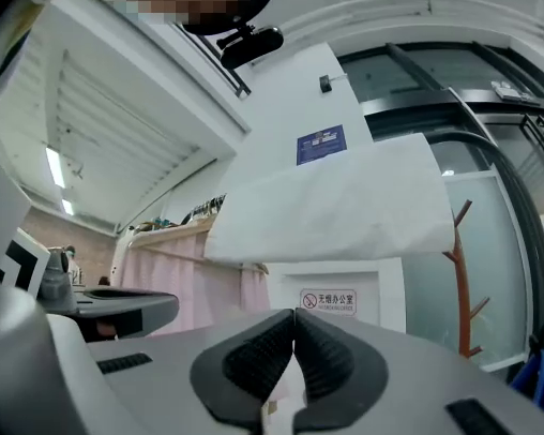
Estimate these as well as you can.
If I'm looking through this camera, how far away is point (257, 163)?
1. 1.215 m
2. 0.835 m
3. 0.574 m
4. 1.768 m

1

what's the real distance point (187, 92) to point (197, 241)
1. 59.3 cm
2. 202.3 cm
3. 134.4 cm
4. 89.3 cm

3

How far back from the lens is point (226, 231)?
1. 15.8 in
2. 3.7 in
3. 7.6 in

1

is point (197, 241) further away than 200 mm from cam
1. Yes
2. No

1

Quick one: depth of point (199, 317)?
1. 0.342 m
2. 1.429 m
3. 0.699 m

1

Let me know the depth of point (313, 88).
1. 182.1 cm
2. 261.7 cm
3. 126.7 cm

3

